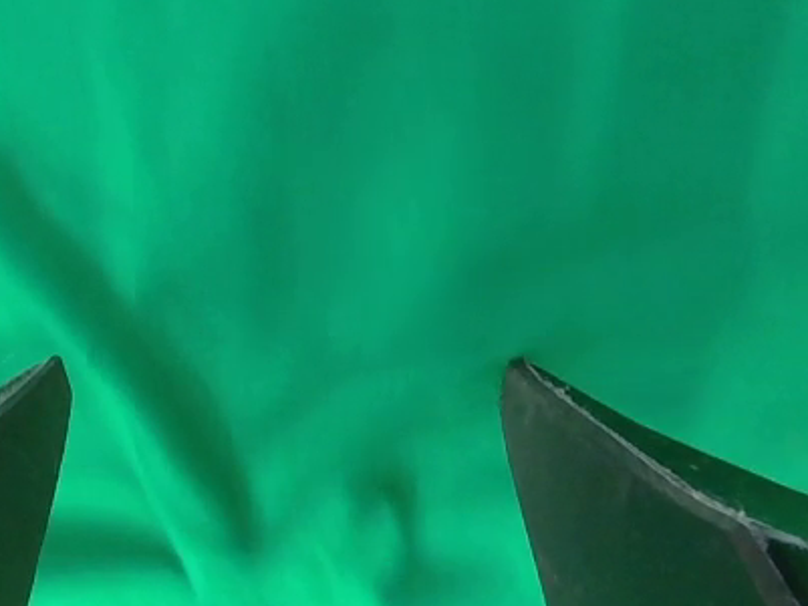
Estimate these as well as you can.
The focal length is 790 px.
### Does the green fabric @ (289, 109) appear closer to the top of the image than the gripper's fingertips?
Yes.

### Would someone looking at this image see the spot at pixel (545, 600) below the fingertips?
Yes.

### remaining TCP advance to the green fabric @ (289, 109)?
About 1.5 inches.

